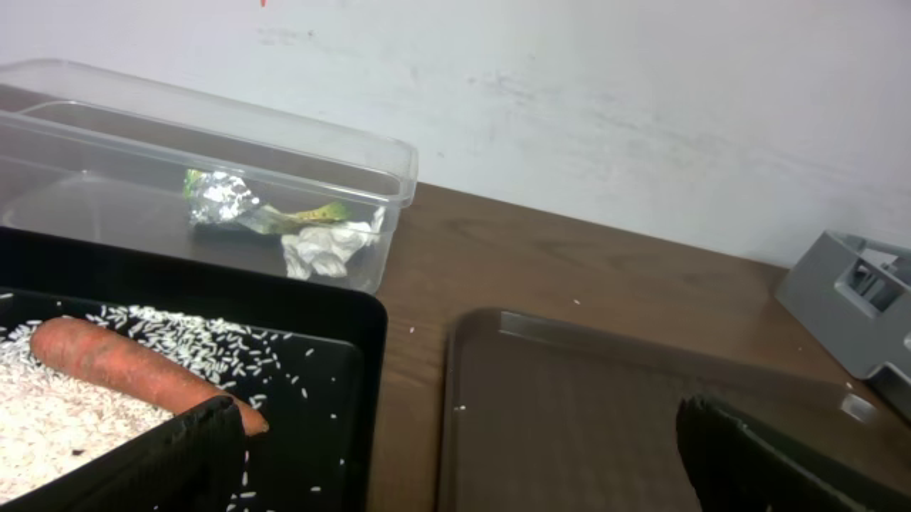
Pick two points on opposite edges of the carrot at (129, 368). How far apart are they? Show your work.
Real size: about 13.4 cm
Edges: (35, 331), (267, 424)
Size in pixels = sqrt((267 - 35)^2 + (424 - 331)^2) = 250 px
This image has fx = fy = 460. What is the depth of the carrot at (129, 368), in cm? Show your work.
Depth = focal length * real size / size in pixels = 460 * 13.4 / 250 = 24.7 cm
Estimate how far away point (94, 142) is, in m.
0.292
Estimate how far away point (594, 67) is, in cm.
54.7
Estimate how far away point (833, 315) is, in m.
0.518
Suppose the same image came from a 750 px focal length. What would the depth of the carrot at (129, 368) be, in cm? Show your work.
Depth = focal length * real size / size in pixels = 750 * 13.4 / 250 = 40.2 cm
